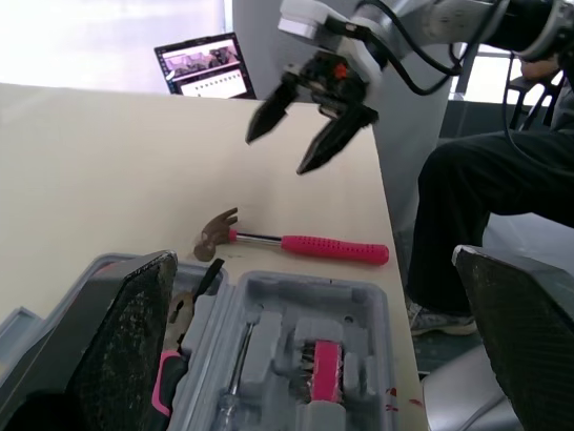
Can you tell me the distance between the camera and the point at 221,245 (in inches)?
15.54

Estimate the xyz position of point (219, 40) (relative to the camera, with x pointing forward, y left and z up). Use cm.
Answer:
(108.4, 17.6, 45.8)

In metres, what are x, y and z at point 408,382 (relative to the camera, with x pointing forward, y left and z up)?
(0.277, -0.082, -0.112)

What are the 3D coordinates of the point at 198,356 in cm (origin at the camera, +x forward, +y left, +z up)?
(26.6, 5.7, -9.2)

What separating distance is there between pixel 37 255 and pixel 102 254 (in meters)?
0.07

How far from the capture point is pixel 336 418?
23.6 centimetres

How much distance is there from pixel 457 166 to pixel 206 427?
877mm

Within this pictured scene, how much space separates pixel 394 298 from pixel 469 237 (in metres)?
0.75

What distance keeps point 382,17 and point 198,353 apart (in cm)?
30.8

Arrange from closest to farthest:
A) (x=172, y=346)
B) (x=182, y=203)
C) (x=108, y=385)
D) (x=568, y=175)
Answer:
(x=108, y=385) → (x=172, y=346) → (x=182, y=203) → (x=568, y=175)

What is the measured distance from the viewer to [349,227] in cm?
42.4

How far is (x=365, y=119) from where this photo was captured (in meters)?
0.36

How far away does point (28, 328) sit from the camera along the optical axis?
28.9 centimetres

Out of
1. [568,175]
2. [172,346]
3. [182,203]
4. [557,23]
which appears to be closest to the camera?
[172,346]

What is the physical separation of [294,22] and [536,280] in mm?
322

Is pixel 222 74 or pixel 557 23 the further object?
pixel 222 74

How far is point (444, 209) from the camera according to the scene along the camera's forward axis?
3.204 ft

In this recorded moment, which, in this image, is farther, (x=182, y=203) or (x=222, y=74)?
(x=222, y=74)

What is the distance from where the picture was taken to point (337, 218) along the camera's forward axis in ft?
1.44

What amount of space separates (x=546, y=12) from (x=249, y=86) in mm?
880

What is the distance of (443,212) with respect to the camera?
98.0 cm

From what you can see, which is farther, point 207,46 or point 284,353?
point 207,46

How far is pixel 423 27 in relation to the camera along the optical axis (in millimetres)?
365
